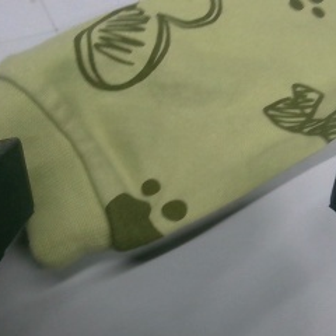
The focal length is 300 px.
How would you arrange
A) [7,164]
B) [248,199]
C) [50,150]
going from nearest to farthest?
[7,164]
[50,150]
[248,199]

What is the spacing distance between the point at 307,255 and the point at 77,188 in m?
0.084

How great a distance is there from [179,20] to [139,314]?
0.120 meters

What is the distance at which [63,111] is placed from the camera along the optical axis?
4.18 inches

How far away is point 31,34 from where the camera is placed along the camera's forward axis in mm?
118

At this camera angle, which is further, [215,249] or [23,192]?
[215,249]

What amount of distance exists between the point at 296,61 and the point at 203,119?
60 millimetres

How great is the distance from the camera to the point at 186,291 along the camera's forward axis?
3.82 inches

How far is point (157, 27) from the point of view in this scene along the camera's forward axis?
0.432ft

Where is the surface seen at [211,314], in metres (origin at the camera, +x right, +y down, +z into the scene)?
(0.014, 0.047, 0.096)

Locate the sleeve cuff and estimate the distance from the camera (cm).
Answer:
(59, 203), 9.0 cm

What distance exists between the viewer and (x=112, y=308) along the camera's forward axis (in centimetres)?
9.1

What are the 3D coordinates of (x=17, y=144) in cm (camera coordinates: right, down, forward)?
(-3.8, -0.6, 7.7)

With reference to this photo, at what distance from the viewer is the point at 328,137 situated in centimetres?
12.7

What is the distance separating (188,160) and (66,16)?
79mm

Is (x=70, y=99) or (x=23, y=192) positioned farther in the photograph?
(x=70, y=99)

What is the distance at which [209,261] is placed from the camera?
0.335 feet

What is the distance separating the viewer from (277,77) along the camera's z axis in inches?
5.38
